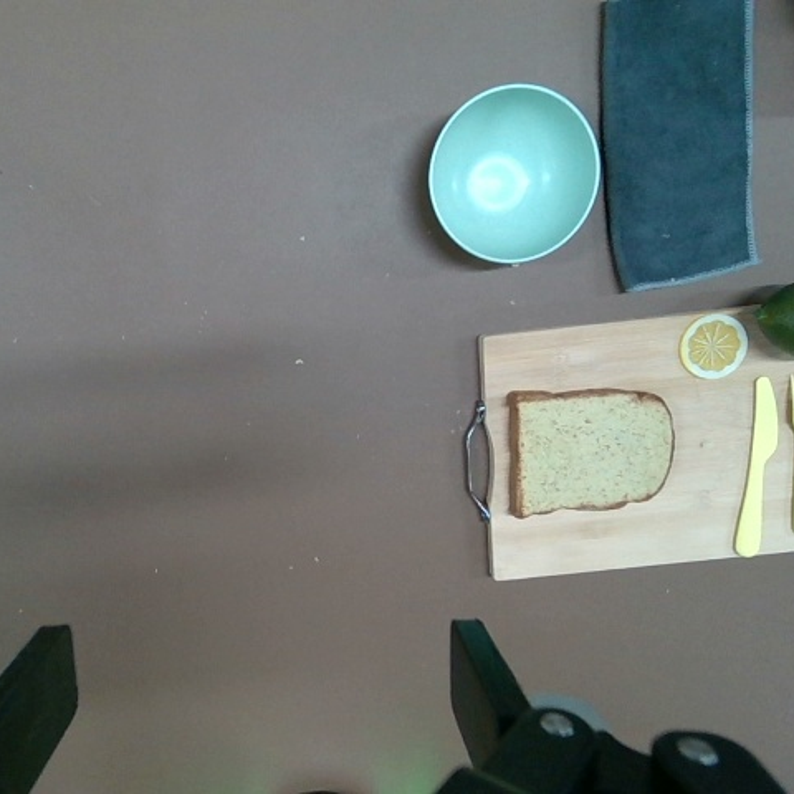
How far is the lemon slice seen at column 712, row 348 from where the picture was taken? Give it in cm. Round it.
The z-distance from the camera to the lemon slice seen at column 712, row 348 is 56 cm.
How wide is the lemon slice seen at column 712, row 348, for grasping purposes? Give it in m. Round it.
The physical width of the lemon slice seen at column 712, row 348 comes out to 0.06 m.
